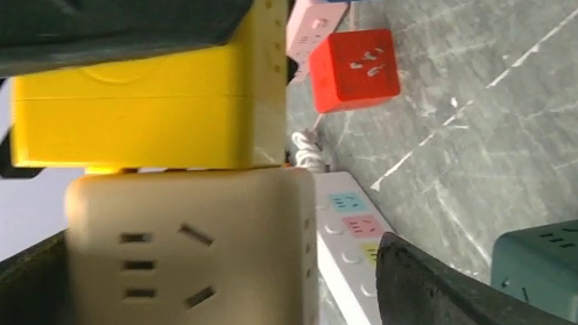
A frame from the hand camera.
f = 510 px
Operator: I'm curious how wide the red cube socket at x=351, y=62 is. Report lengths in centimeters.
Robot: 7.7
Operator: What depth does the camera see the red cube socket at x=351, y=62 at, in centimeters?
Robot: 42.9
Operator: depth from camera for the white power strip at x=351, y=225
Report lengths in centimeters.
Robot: 48.8
